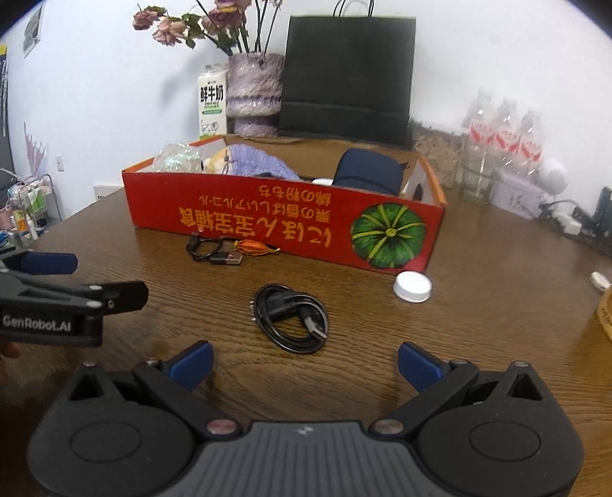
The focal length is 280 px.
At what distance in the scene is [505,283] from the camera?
9.57 inches

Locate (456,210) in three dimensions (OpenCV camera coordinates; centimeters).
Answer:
(23.4, -10.2, 39.5)

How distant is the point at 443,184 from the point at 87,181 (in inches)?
57.29

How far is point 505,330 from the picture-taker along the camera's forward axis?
0.189 metres

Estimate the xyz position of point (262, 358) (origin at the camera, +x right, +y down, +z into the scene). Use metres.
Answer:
(-0.027, 0.050, 0.167)

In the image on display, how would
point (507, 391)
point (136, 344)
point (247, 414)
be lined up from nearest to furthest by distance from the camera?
point (507, 391), point (247, 414), point (136, 344)

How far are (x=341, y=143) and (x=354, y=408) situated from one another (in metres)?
0.376

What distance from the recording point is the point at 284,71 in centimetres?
46.8

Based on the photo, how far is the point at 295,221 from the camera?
0.237 m

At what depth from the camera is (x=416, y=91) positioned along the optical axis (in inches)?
19.60

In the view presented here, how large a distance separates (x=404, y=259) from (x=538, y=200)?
1.412 ft

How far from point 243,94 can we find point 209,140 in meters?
0.189

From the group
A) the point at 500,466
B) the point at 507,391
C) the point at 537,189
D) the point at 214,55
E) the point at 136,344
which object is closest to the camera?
the point at 500,466

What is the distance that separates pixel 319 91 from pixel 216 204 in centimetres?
38.8

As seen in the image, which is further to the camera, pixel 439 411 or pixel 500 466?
pixel 439 411

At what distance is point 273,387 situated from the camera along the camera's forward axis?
0.152 m

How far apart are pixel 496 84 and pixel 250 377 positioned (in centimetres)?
70.4

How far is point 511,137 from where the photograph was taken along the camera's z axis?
0.427 metres

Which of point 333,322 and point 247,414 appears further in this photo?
point 333,322

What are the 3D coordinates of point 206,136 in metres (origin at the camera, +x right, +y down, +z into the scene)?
(-0.247, -0.345, 0.611)

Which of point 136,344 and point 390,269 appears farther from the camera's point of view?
point 390,269

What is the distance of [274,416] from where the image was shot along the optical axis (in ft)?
0.447

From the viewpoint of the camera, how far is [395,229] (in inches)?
8.44
